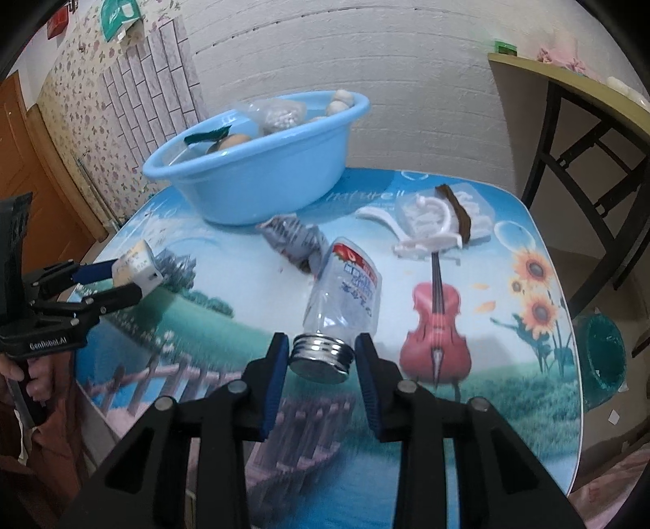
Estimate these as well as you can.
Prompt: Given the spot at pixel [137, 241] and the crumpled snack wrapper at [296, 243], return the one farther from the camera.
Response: The spot at pixel [137, 241]

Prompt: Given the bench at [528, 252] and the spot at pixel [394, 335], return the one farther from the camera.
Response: The bench at [528, 252]

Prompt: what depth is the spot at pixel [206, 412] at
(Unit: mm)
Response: ~61 millimetres

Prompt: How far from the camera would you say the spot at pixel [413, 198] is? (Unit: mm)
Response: ~195 millimetres

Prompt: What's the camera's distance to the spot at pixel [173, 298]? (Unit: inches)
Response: ~7.6 inches

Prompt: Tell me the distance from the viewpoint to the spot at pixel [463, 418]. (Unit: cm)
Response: ~6.1 centimetres

